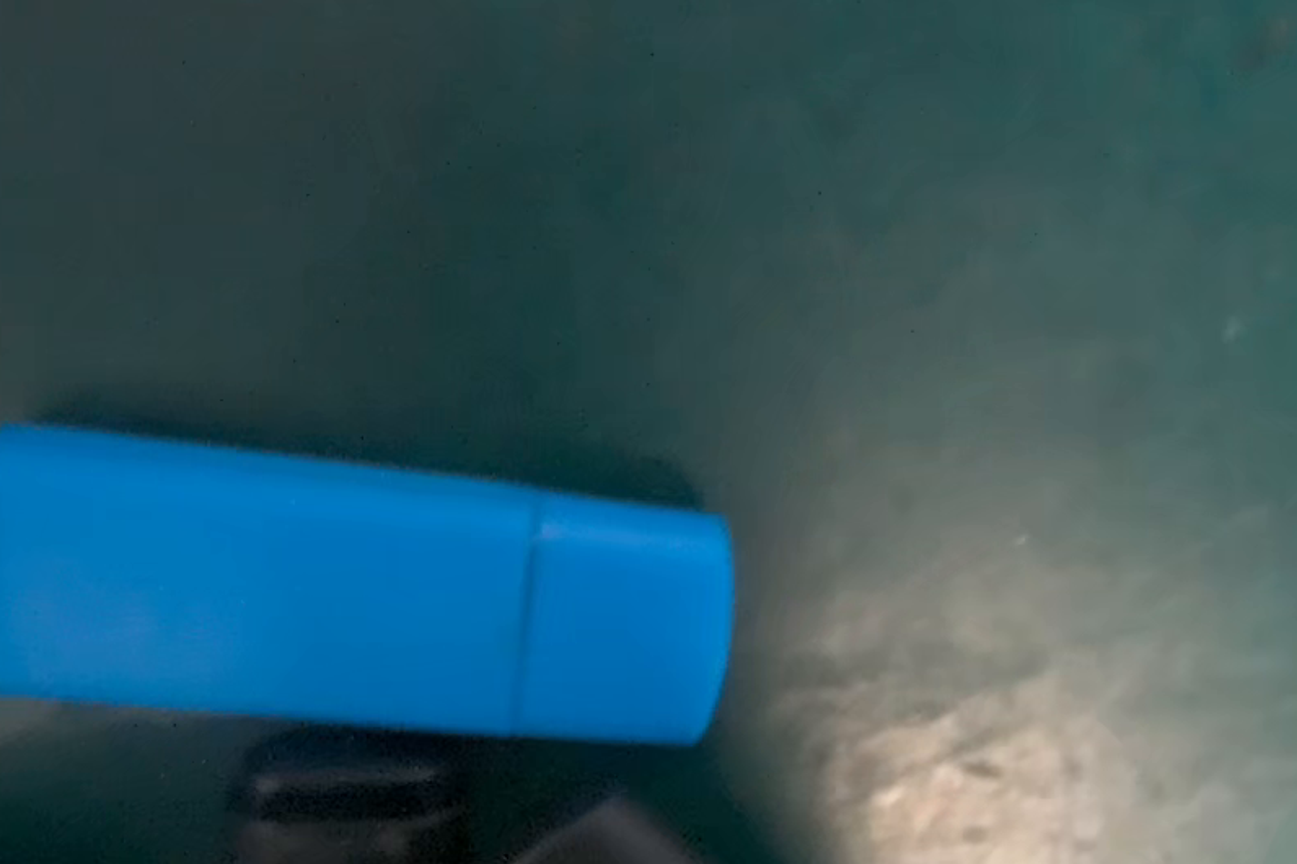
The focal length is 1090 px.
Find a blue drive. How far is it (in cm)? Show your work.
Pixel: (139, 569)
Edges: (308, 719), (334, 461)
Apparent size = sqrt((334 - 308)**2 + (719 - 461)**2) = 259 px
Actual size ~ 1.7 cm
Depth = focal length * actual size / apparent size = 1090 * 1.7 / 259 = 7.2 cm
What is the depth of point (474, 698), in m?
0.08
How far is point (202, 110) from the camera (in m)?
0.07
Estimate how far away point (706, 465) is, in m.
0.08
